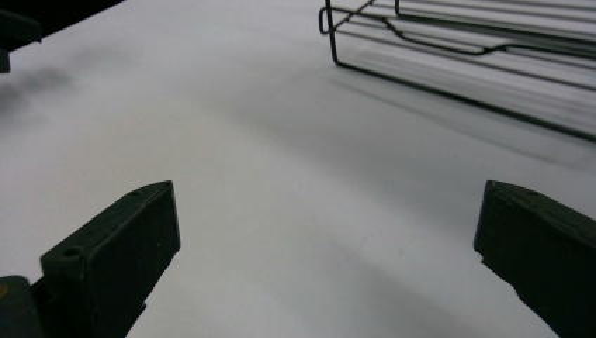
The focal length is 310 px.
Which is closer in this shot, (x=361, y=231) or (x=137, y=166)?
(x=361, y=231)

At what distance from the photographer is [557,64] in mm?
227

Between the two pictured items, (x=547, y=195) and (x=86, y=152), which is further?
(x=86, y=152)

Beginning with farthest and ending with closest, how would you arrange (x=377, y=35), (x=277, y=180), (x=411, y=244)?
(x=377, y=35) → (x=277, y=180) → (x=411, y=244)

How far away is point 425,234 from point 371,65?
0.554ft

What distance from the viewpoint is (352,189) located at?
0.185 metres

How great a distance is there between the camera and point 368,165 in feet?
0.640

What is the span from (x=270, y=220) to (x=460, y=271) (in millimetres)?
102

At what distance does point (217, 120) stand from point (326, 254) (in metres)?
0.153

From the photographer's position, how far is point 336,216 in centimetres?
17.5

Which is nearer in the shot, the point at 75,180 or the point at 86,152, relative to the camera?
the point at 75,180

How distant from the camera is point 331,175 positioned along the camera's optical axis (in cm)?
19.5

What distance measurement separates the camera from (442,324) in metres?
0.130

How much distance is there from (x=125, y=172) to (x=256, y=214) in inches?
4.75

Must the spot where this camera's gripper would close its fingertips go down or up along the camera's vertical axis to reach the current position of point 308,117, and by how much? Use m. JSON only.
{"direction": "up", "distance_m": 0.046}

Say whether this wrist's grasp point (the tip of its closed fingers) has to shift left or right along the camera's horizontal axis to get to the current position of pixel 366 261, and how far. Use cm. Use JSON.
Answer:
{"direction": "right", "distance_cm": 2.6}

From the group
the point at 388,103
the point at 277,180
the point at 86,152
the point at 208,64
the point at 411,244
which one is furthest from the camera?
the point at 208,64

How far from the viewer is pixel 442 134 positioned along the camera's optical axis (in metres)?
0.201

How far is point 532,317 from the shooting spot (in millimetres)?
126

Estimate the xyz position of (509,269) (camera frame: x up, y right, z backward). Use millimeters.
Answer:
(-26, 55, -79)

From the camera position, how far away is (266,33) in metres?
0.354

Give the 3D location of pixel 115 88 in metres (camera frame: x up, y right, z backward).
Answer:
(0.088, -0.198, -0.332)

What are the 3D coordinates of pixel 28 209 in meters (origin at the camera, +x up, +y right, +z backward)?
(-0.030, -0.200, -0.226)

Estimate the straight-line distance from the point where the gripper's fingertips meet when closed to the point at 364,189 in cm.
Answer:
7.8

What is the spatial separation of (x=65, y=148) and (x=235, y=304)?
0.230m

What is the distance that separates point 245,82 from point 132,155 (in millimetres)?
118

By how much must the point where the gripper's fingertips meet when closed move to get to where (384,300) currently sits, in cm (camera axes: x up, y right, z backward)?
(-5.4, 3.1, -2.8)
